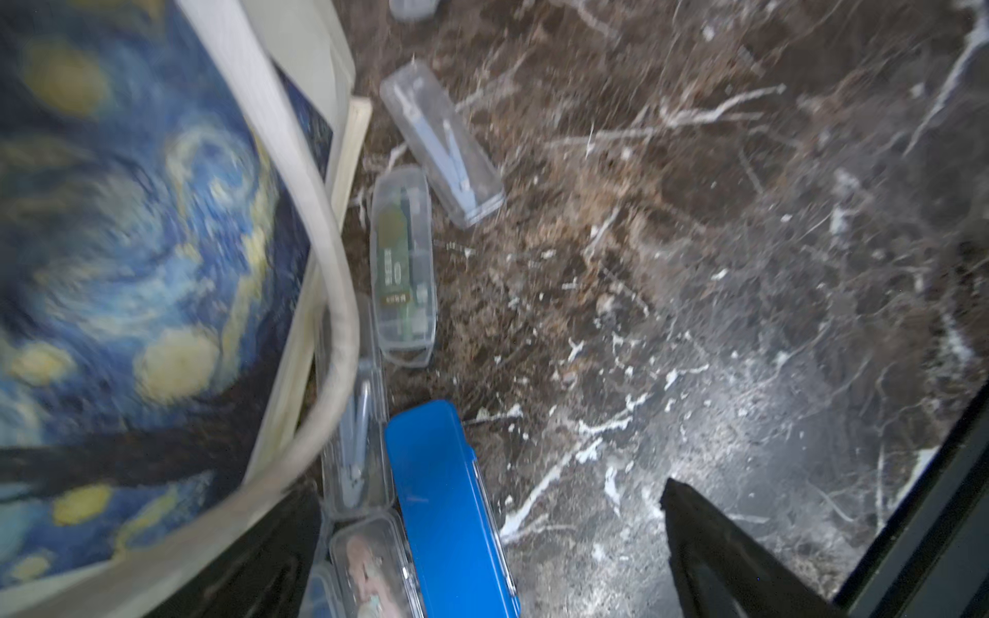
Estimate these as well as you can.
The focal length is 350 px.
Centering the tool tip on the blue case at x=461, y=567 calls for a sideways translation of 1.7 cm to the left.
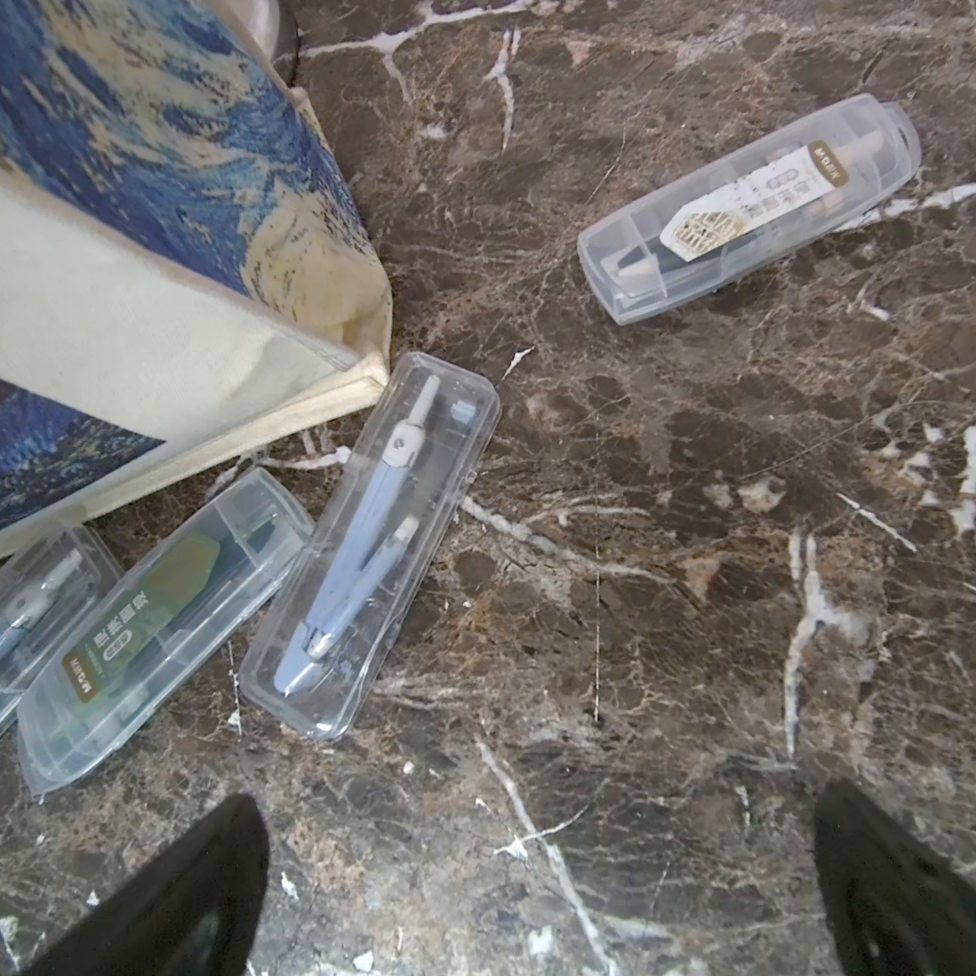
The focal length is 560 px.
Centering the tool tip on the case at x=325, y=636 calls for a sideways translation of 8.1 cm to the left.
